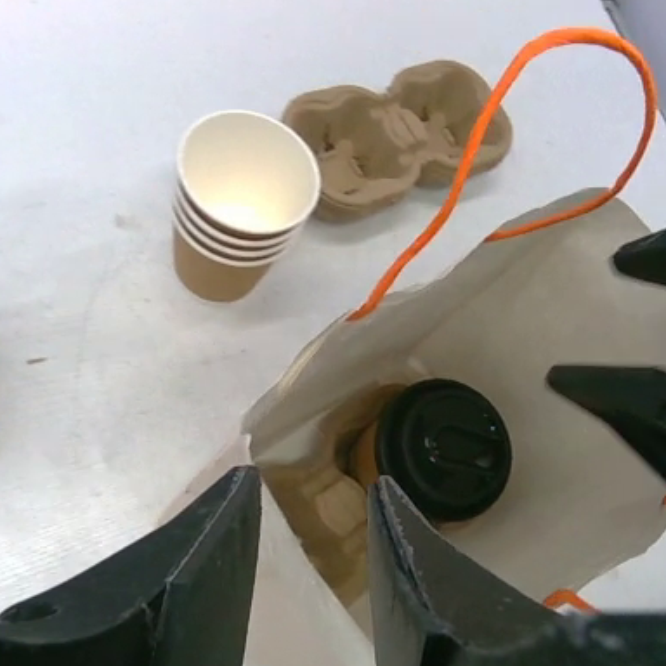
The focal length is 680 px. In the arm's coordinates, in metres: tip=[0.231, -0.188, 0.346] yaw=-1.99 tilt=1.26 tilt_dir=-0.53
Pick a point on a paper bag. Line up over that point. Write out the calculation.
Paper bag: at (536, 300)
Going straight down, the gripper lands at: (162, 600)
Gap right in the picture ≈ 0.164 m
Gap up in the picture ≈ 0.150 m
Picture right, in the arm's axes = (cos(yaw), sin(yaw)) = (cos(-1.99), sin(-1.99)) = (-0.407, -0.913)
Picture up, in the arm's axes = (-sin(yaw), cos(yaw)) = (0.913, -0.407)
Move = gap right × picture right + gap up × picture up = 0.164 × (-0.407, -0.913) + 0.150 × (0.913, -0.407) = (0.070, -0.211) m
Target = tip + move = (0.231, -0.188) + (0.070, -0.211) = (0.301, -0.399) m
Distance to move = √(0.070² + (-0.211)²) = 0.222 m
Lined up to begin with (within 0.02 m)? 0.222 ≥ 0.02, so no
